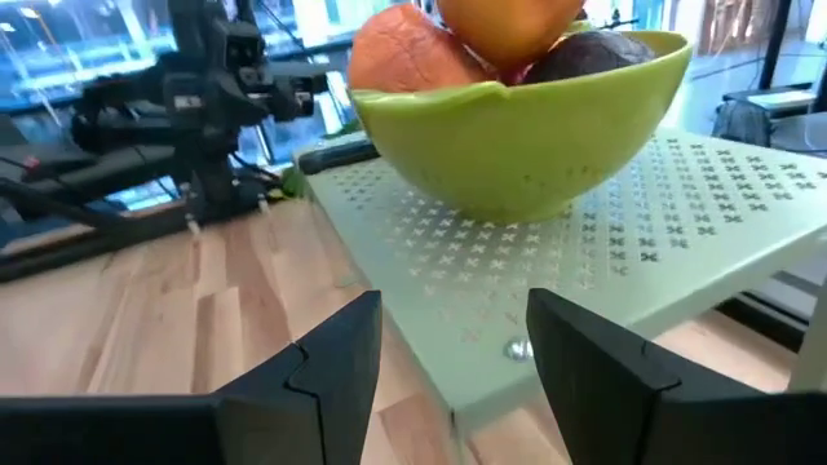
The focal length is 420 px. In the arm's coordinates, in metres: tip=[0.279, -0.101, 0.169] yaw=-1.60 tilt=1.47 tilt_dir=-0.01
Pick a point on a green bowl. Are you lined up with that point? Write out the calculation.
Green bowl: pixel (518, 129)
Going straight down, the gripper lands at: (475, 384)
Error right in the picture ~ 0.027 m
Error up in the picture ~ 0.046 m
Picture right, in the arm's axes = (cos(yaw), sin(yaw)) = (cos(-1.60), sin(-1.60)) = (-0.029, -1.000)
Picture up, in the arm's axes = (-sin(yaw), cos(yaw)) = (1.000, -0.029)
Move = error right * picture right + error up * picture up = 0.027 * (-0.029, -1.000) + 0.046 * (1.000, -0.029) = (0.045, -0.028) m
New position = tip + move = (0.279, -0.101) + (0.045, -0.028) = (0.324, -0.129) m
Distance to move = sqrt(0.045**2 + (-0.028)**2) = 0.053 m
Lined up (within 0.02 m)? 0.053 >= 0.02, so no
